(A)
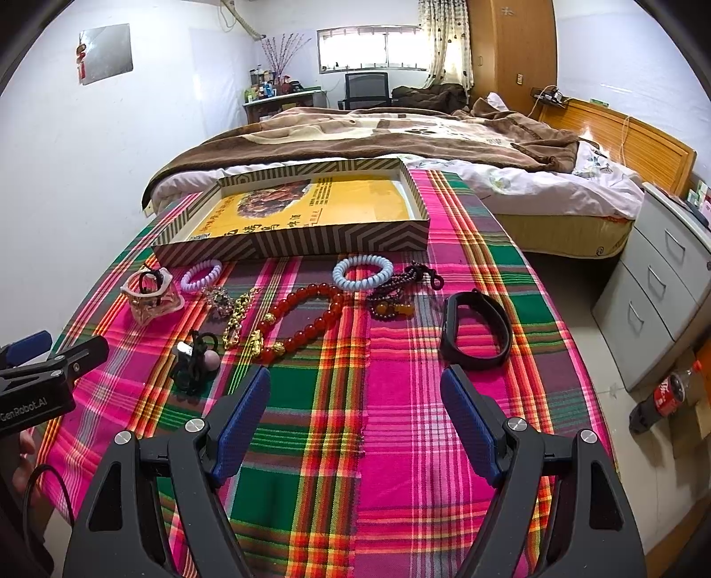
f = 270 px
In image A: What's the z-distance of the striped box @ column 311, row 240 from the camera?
261 mm
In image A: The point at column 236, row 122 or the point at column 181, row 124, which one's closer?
the point at column 181, row 124
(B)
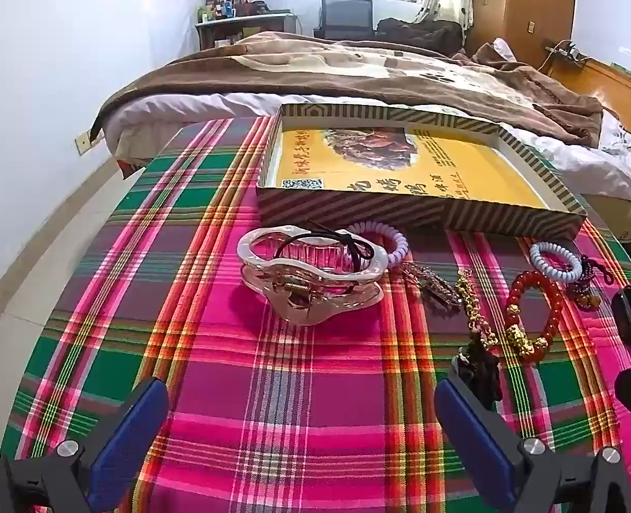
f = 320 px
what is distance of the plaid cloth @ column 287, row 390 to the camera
157 mm
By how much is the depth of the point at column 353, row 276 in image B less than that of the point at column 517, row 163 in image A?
533 mm
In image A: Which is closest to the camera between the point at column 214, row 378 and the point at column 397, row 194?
the point at column 214, row 378
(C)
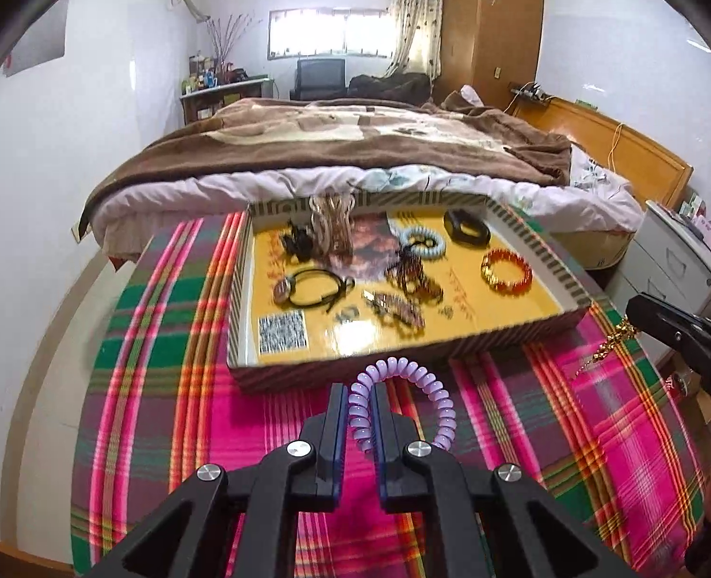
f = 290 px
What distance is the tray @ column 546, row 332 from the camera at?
226 mm
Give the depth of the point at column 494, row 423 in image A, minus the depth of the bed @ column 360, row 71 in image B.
-859 mm
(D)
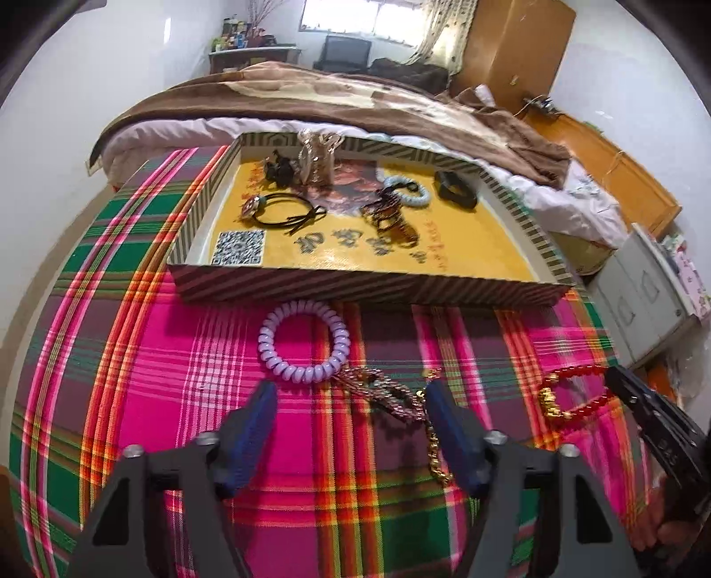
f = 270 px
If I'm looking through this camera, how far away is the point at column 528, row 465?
60 mm
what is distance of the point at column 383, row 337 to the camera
167 mm
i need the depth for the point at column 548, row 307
220 mm
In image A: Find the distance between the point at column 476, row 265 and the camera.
249 mm
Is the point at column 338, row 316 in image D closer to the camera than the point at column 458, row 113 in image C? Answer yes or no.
yes
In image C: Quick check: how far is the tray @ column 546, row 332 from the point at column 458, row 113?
1913 mm
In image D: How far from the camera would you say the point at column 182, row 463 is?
59 mm
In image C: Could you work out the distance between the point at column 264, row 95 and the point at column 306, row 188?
2094 mm
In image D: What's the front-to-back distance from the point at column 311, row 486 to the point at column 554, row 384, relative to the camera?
57 mm
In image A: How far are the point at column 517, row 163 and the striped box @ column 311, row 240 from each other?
829 mm
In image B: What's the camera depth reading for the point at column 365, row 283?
173 mm
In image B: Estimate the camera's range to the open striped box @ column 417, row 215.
248 mm
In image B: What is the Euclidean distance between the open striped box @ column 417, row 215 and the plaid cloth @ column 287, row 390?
168 mm
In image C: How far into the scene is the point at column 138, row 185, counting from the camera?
536 mm
